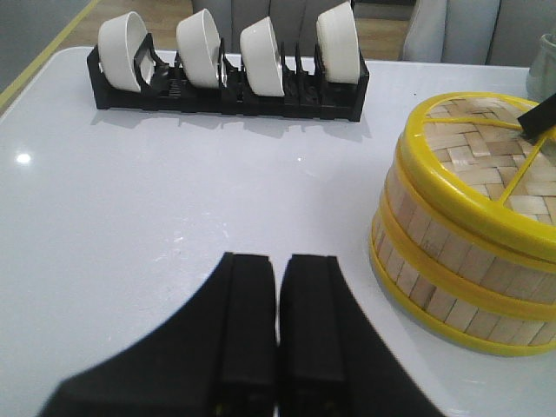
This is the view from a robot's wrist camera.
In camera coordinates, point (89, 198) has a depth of 495 mm.
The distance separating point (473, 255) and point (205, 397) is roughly 308 mm.
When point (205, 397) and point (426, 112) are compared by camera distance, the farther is point (426, 112).
